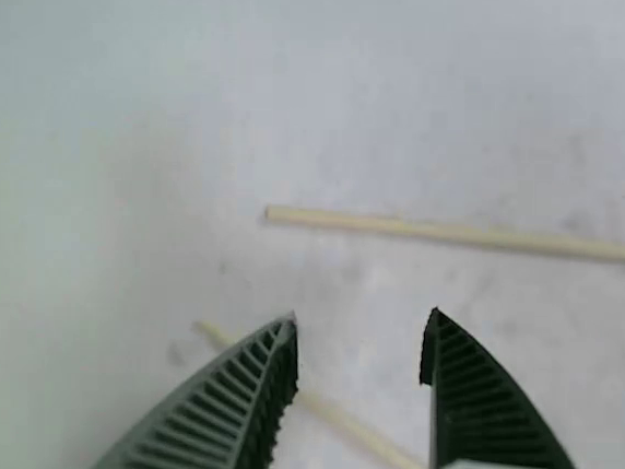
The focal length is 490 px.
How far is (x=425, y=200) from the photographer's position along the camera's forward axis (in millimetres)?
191

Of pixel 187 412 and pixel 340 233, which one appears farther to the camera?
pixel 340 233

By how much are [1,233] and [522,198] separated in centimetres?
21.4

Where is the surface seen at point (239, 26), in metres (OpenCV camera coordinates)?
(-0.034, -0.097, 0.233)

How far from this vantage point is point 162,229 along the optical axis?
0.665ft

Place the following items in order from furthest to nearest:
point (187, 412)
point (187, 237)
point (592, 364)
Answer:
point (187, 237) → point (592, 364) → point (187, 412)

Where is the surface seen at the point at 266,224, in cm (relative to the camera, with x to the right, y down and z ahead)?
(-1.9, -0.4, 19.7)

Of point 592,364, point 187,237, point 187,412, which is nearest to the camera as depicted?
point 187,412

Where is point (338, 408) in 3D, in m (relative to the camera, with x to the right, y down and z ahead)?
(0.009, 0.060, 0.172)

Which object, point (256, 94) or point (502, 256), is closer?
point (502, 256)

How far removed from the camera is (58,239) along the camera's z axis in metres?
0.208

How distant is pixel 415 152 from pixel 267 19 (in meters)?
0.098

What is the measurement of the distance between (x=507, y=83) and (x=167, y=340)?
0.560 feet

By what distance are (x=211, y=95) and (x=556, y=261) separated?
6.22 inches

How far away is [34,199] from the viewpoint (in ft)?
0.710

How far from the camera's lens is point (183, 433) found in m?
0.089

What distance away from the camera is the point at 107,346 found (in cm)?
19.0

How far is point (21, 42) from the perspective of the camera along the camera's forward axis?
0.251 m

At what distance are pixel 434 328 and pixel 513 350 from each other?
0.215 feet

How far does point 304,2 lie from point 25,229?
0.160 metres

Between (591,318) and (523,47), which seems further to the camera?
(523,47)

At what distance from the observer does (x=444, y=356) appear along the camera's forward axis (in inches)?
4.31

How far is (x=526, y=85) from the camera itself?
0.665ft
